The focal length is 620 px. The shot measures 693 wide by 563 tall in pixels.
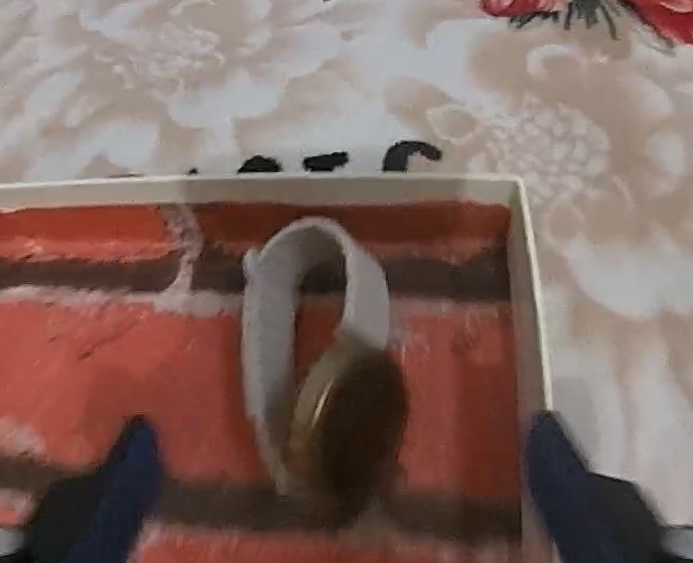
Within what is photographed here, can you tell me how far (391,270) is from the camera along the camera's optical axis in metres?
0.215

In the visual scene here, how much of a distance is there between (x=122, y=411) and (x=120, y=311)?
0.040 m

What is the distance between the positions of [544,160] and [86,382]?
189 millimetres

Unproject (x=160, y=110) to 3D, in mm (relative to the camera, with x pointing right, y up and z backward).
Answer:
(-87, 80, -275)

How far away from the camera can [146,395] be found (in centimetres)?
19.8

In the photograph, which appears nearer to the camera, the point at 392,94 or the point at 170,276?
the point at 170,276

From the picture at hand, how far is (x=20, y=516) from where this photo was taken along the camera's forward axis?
0.576ft

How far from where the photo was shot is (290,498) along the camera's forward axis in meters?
0.175

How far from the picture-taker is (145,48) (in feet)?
1.014

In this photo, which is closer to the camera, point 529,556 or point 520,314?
point 529,556

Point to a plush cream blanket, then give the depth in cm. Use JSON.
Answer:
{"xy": [689, 195], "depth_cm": 20.5}

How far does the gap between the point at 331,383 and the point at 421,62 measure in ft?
0.565

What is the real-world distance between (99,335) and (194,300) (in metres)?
0.038

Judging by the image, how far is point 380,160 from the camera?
244 mm

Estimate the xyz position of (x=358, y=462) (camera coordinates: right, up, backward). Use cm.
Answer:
(0.3, -4.9, -16.4)

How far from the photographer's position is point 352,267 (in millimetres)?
175

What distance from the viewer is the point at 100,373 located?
8.02 inches

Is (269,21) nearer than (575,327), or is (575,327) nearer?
(575,327)
